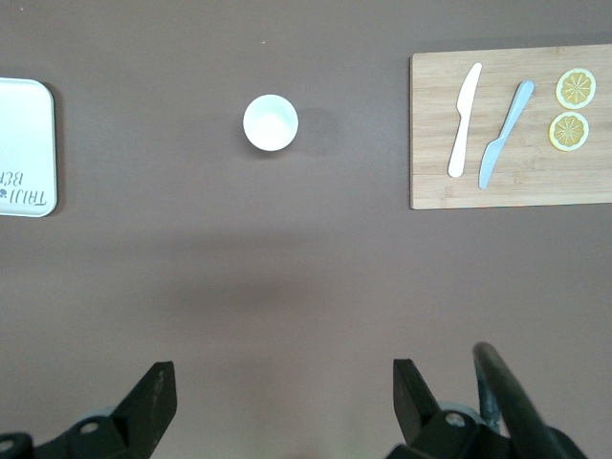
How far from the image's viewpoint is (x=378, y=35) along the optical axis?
22.39 inches

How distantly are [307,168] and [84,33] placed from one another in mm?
413

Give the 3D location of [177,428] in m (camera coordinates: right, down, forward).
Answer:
(-0.240, 0.362, 0.672)

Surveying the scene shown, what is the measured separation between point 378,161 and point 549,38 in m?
0.32

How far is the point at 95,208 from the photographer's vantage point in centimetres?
62.1

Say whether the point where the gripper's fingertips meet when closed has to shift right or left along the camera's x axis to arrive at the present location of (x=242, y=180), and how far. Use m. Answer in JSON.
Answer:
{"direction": "left", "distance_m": 0.097}

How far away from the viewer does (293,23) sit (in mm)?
570

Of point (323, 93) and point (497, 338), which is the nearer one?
point (323, 93)

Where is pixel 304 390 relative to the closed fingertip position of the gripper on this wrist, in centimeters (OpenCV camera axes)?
(0.4, 22.3, 49.0)

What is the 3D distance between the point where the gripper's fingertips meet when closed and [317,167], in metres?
0.47

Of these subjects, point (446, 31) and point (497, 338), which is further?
point (497, 338)

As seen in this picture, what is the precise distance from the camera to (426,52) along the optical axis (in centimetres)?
56.9

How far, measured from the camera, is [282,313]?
635 mm

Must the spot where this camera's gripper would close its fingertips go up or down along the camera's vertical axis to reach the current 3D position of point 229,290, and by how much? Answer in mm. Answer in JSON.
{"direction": "down", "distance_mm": 41}

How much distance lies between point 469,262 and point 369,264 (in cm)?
16.6

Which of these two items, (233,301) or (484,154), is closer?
(484,154)

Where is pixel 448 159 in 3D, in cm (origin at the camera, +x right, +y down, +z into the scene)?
(21.9, -11.2, 57.8)

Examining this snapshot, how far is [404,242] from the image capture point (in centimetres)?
61.2

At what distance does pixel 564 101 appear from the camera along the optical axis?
1.840 feet

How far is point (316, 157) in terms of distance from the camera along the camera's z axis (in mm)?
598

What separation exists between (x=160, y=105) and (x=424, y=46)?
42.7 cm

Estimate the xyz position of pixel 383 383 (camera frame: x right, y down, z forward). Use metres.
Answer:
(0.133, 0.269, 0.647)

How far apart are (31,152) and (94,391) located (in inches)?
17.03

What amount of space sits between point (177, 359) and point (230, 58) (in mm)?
516

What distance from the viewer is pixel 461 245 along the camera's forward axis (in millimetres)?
609
